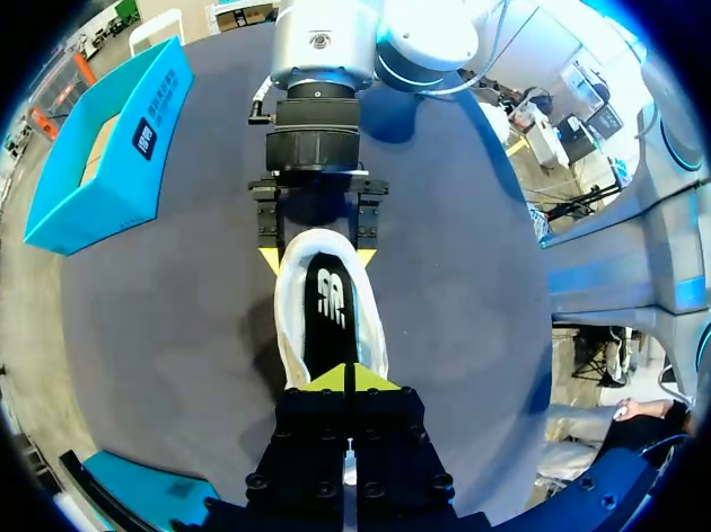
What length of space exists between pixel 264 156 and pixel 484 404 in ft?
1.65

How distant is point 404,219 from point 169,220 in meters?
0.34

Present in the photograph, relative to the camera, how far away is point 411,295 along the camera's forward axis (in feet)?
0.98

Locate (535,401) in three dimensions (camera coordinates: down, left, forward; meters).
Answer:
(0.256, -0.349, 0.303)

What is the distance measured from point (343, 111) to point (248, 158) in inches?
8.29

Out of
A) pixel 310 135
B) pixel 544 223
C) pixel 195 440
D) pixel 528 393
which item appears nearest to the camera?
pixel 310 135

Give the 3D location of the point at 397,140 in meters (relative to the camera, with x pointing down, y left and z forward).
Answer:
(-0.203, -0.068, 0.342)

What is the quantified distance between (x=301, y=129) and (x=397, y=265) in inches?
8.05

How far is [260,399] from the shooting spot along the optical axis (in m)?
0.24

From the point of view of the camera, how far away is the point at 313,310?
242mm

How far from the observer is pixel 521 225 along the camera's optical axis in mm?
359

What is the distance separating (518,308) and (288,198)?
0.39 meters

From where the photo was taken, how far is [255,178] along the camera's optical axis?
292 mm

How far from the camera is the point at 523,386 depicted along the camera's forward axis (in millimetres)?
304

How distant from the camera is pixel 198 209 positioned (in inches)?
10.67

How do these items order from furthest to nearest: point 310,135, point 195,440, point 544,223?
point 544,223, point 195,440, point 310,135

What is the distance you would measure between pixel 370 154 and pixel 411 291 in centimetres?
20.6

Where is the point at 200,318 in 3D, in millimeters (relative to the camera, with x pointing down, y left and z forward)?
(64, 194, 248)

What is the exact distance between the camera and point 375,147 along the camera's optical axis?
0.33 m

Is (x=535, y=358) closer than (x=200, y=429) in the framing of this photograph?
No

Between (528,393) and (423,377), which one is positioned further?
(528,393)

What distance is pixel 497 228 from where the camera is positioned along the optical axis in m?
0.34

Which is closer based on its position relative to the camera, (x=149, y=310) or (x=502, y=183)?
(x=149, y=310)
